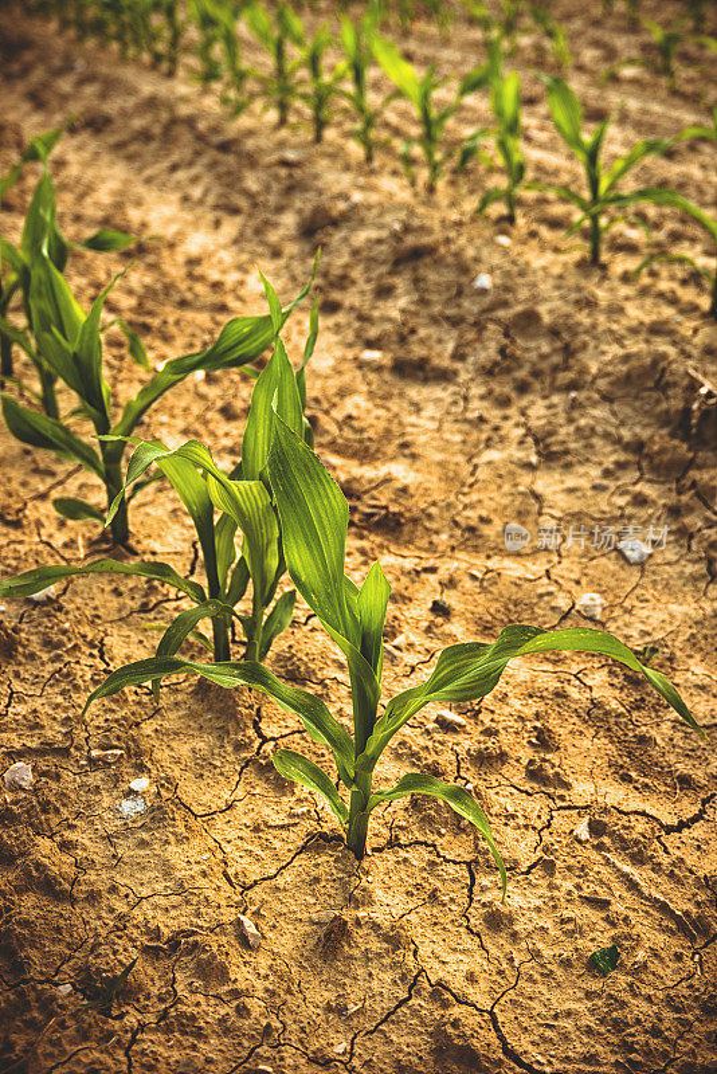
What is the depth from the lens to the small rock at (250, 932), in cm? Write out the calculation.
Opposite edges: (236, 915), (258, 948)
True span across the view ≈ 6.8 cm
Span in the image = √((258 - 236)² + (948 - 915)²) = 40 px
Focal length ≈ 840 px
Depth = focal length × true span / span in the image = 840 × 6.8 / 40 = 142.8 cm
